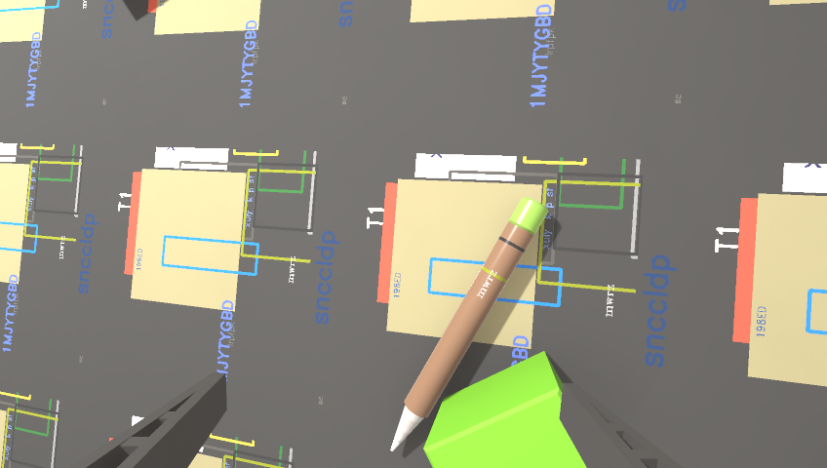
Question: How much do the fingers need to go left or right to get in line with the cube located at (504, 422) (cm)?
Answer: right 3.6 cm

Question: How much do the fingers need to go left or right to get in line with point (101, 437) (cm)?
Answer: left 17.6 cm

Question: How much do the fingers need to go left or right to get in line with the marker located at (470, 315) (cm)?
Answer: right 3.2 cm

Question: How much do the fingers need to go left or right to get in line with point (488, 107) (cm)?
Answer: right 4.3 cm

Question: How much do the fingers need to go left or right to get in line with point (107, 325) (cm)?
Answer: left 17.3 cm

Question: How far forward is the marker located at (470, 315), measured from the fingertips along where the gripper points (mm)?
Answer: 68 mm

